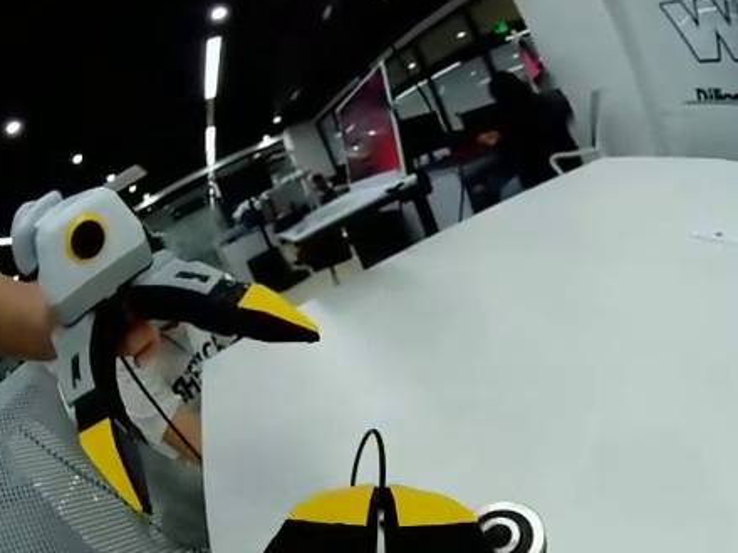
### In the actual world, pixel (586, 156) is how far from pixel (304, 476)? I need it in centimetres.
191.5

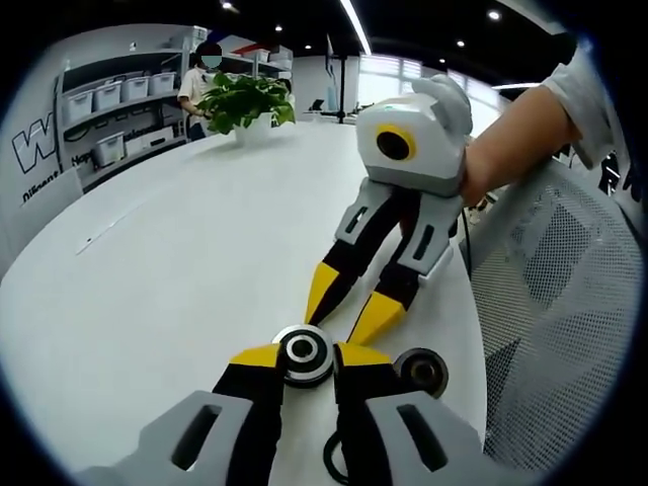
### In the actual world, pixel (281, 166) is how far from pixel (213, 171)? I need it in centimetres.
17.5

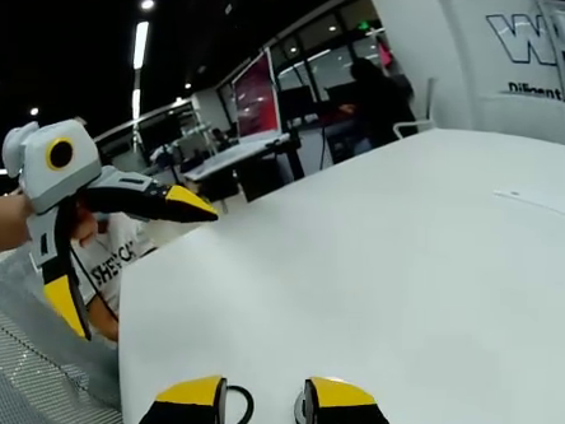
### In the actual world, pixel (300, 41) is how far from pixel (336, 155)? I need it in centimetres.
262.8

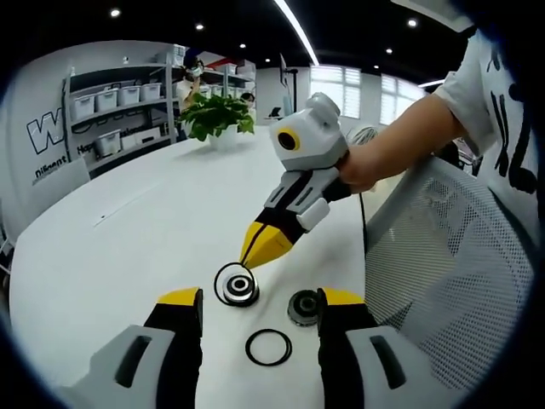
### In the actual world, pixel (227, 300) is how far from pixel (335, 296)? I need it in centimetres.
14.1

